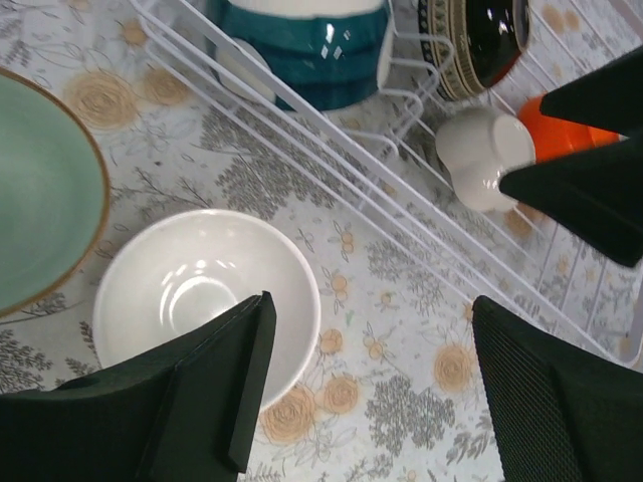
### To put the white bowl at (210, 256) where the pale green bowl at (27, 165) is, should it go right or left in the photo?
left

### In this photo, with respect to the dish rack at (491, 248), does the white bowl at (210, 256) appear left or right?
left

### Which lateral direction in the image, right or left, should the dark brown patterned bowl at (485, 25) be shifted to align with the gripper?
left

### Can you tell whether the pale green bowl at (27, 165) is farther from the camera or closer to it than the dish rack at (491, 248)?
closer

